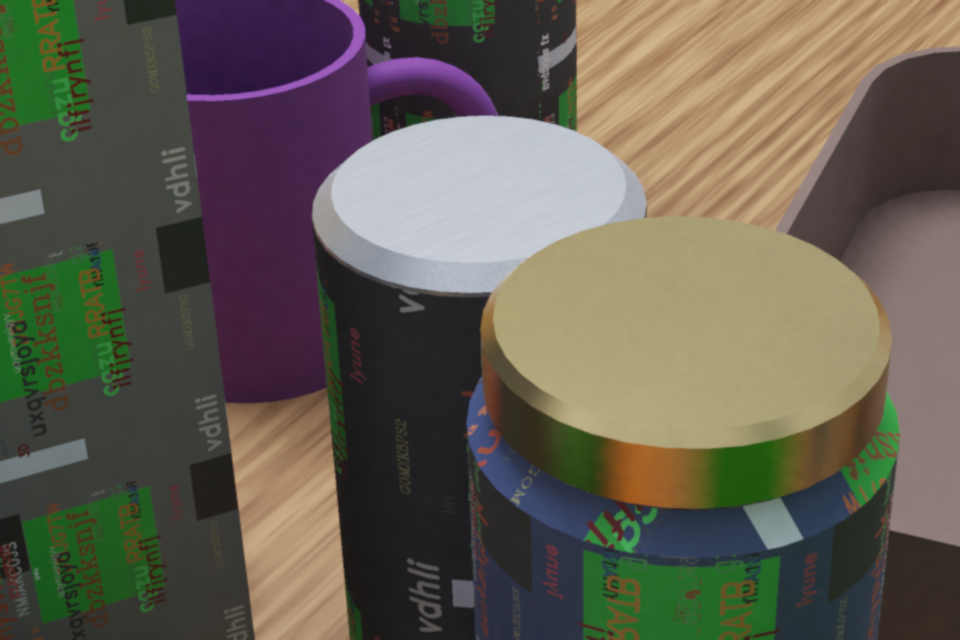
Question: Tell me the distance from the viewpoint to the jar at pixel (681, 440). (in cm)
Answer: 27.9 centimetres.

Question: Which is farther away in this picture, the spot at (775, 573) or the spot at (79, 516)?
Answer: The spot at (79, 516).

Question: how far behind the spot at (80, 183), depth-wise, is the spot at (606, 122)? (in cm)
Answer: 34.5 centimetres.

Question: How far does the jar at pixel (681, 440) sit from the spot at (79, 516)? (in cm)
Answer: 12.5 centimetres.

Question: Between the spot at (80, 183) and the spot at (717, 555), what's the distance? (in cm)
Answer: 11.9 centimetres.

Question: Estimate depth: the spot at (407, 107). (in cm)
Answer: 58.0 centimetres.

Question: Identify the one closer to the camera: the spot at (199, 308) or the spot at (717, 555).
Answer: The spot at (717, 555).

